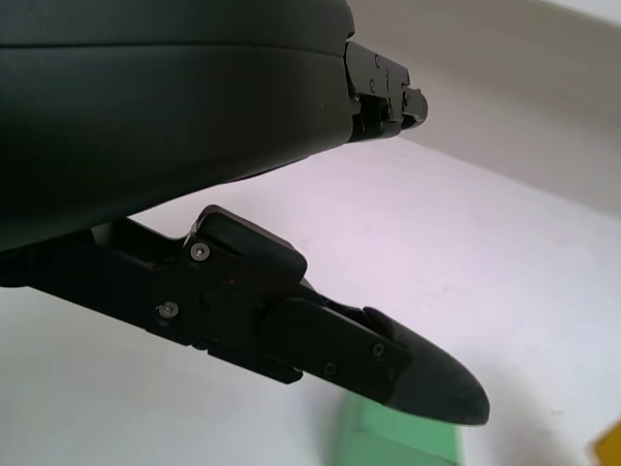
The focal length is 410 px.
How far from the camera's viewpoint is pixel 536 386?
10.37 inches

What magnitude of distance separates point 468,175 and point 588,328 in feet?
0.534

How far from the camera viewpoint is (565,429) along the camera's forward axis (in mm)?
243

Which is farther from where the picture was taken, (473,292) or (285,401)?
(473,292)

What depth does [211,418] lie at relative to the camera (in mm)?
209

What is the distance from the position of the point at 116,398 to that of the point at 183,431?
0.039m

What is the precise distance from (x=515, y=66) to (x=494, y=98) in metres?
0.031

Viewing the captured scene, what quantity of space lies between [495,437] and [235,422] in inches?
5.89

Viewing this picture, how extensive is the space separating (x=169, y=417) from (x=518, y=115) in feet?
1.199

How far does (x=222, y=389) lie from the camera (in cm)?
22.1

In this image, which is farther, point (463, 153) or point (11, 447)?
point (463, 153)

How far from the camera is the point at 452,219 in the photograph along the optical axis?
344 mm

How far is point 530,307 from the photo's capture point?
0.302 meters

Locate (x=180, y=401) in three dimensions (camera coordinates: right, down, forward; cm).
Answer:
(-6.8, 8.8, 21.3)

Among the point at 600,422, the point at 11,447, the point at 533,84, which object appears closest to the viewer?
the point at 11,447

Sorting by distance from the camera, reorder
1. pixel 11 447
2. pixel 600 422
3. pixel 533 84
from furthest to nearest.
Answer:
pixel 533 84
pixel 600 422
pixel 11 447

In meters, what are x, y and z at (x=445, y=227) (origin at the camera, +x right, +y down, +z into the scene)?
(0.114, -0.004, 0.338)

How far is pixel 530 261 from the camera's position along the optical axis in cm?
32.8

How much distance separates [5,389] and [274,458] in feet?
0.451

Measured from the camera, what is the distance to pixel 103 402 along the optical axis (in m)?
0.205

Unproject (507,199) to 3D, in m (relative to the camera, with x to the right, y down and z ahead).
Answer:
(0.183, -0.031, 0.371)

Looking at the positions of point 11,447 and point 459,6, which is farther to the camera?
point 459,6

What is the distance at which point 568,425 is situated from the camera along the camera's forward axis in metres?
0.245
